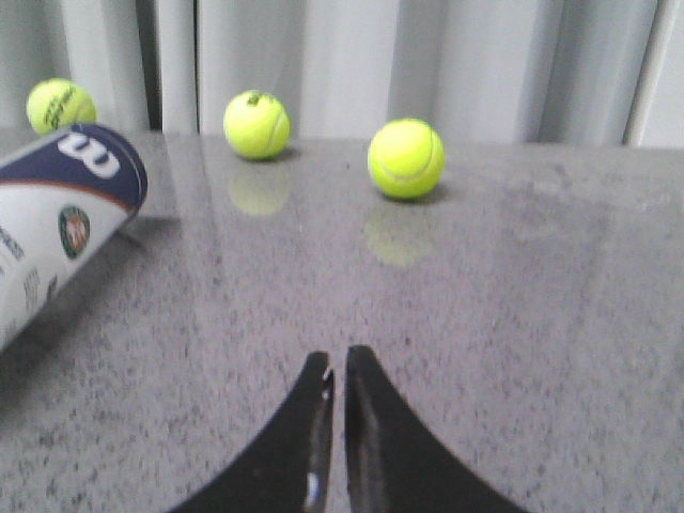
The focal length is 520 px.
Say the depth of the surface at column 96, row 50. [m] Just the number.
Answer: 0.615
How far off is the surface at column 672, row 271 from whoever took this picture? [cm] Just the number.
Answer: 36.0
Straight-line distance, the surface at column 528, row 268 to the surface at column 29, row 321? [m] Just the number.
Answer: 0.296
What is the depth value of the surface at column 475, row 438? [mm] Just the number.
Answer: 218
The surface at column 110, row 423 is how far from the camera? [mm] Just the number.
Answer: 219
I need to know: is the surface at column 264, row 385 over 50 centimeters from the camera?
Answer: nope
